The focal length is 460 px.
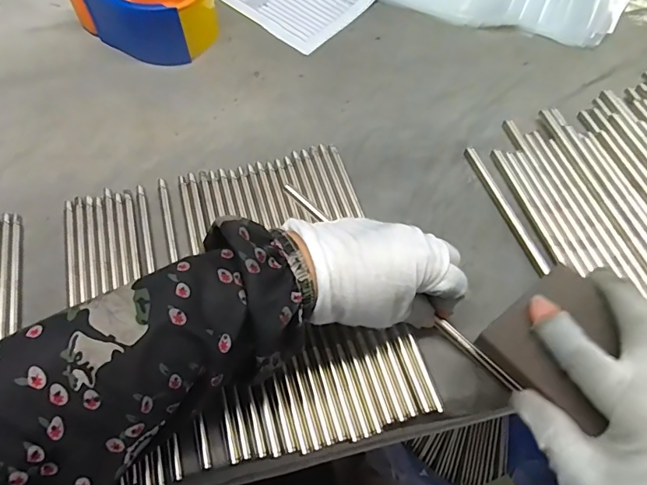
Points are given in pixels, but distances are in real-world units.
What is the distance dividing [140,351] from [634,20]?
0.533 meters

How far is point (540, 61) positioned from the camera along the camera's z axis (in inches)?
17.15

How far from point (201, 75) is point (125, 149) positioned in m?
0.107

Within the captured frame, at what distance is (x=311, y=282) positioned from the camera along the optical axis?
0.764ft

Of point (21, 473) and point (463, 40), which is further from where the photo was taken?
point (463, 40)

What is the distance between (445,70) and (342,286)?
0.936ft

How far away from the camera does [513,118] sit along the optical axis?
40.0 cm

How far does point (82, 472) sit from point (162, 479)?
0.084 meters

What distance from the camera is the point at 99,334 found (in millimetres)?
195

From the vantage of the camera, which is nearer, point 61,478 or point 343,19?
point 61,478

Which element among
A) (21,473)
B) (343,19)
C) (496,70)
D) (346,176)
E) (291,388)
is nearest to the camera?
(21,473)

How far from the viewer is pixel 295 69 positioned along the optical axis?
0.441 m

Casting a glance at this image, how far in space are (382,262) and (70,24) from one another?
0.447m

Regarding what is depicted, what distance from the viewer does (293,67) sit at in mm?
444

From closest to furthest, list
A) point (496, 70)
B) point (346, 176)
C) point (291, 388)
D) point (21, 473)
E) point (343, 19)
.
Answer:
1. point (21, 473)
2. point (291, 388)
3. point (346, 176)
4. point (496, 70)
5. point (343, 19)

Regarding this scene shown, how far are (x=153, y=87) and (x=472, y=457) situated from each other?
89.8 cm

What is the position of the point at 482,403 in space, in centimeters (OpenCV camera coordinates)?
(10.3, 10.6, 29.5)

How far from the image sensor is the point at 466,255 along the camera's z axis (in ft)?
1.122

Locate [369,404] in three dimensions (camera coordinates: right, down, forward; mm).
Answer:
(29, 104, 287)

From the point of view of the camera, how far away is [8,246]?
36.0 centimetres

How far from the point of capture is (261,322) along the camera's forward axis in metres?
0.218

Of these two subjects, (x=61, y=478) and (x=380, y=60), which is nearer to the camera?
(x=61, y=478)

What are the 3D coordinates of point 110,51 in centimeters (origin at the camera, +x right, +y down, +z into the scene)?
(-21.5, -19.1, 46.5)
